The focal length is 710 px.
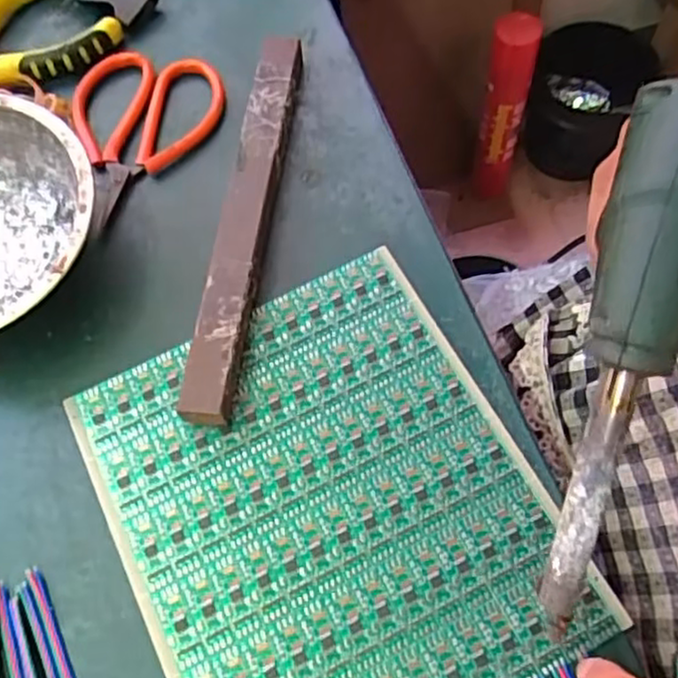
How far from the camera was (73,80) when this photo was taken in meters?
0.41

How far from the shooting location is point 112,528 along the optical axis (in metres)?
0.29

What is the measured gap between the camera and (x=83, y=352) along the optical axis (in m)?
0.33

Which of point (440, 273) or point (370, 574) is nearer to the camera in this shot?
point (370, 574)

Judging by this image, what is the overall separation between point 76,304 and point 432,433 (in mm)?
182

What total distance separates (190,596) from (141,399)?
0.297 feet

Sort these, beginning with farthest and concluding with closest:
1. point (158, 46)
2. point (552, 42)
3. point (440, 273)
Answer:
point (552, 42) → point (158, 46) → point (440, 273)

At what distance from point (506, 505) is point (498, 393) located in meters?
0.05

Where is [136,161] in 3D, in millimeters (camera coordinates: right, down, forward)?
(-106, -92, 376)

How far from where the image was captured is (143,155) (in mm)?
380

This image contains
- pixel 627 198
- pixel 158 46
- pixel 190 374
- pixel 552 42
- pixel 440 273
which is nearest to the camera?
pixel 627 198

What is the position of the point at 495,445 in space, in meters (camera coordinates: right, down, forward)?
(0.066, 0.045, 0.296)

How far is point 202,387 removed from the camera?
0.30 meters

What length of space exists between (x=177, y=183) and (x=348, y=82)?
0.355 feet

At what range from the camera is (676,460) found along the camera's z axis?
286mm

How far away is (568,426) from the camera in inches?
13.71

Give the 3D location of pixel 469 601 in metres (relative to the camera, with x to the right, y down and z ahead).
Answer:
(0.050, 0.102, 0.270)

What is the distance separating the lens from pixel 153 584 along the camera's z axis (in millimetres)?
281

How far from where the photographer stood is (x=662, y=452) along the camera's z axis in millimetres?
293

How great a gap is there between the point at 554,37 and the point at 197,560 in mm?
1109

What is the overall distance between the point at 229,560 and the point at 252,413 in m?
0.06

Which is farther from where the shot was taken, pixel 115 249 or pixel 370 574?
pixel 115 249

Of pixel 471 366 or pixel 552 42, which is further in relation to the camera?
pixel 552 42
